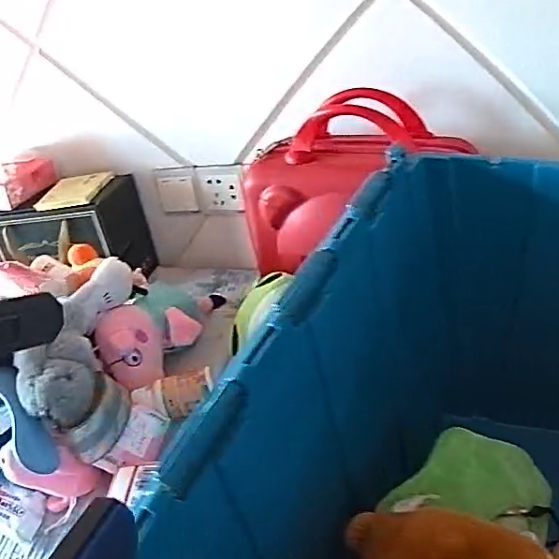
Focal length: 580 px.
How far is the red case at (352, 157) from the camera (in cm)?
72.4
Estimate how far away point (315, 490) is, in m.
0.340
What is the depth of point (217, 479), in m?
0.249
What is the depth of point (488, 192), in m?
0.481
